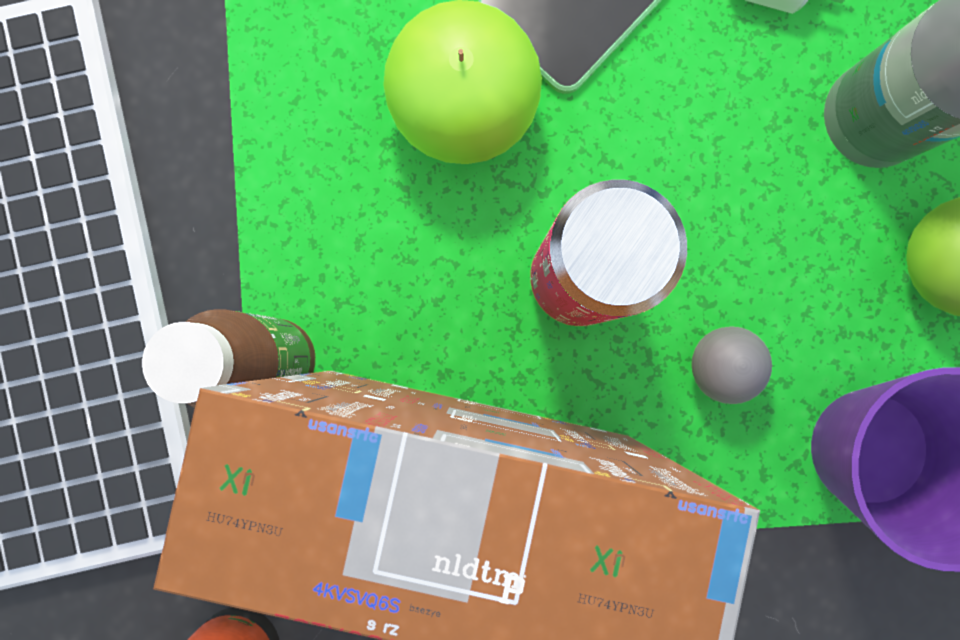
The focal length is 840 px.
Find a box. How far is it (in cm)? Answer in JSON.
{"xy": [445, 519], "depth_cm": 23.8}
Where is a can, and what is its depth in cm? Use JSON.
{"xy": [609, 254], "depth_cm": 31.9}
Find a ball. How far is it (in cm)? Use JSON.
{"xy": [731, 365], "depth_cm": 41.2}
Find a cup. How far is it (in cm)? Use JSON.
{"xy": [898, 462], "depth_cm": 44.5}
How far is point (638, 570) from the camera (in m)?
0.237
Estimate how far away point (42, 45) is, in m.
0.444
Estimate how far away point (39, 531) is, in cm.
43.2
